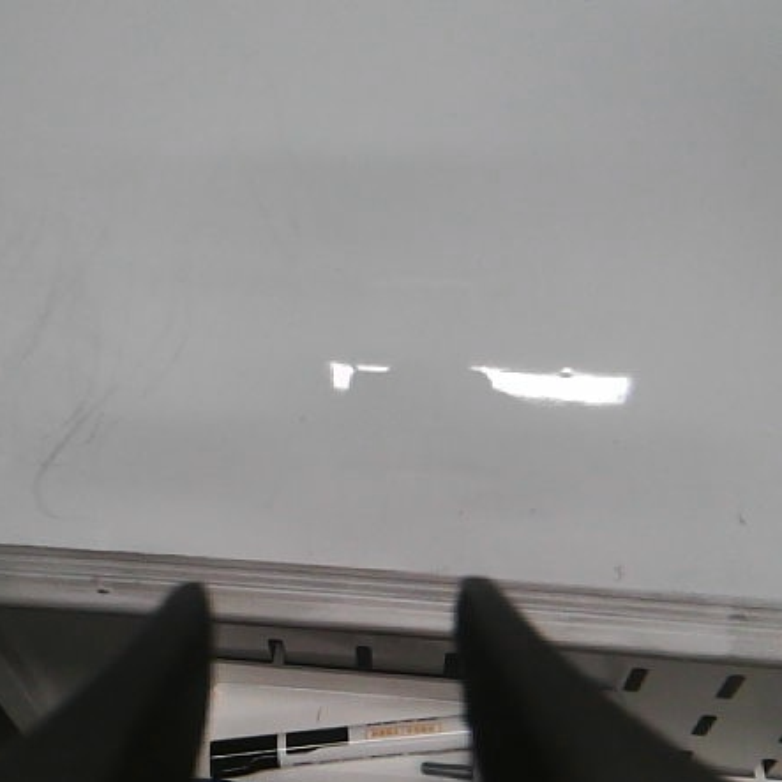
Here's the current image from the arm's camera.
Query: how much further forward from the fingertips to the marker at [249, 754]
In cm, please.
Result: Roughly 21.3 cm ahead of the tips.
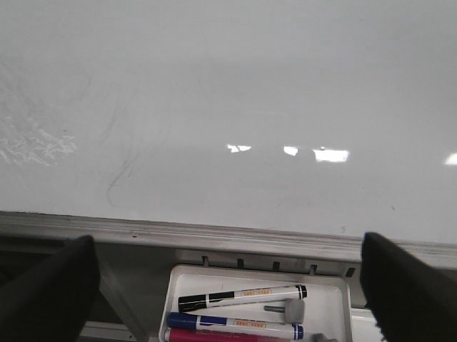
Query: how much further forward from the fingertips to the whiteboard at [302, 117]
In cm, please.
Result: Roughly 14.8 cm ahead of the tips.
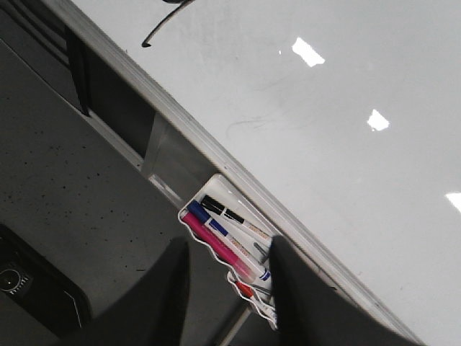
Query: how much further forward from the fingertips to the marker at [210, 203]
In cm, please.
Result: Roughly 33.1 cm ahead of the tips.
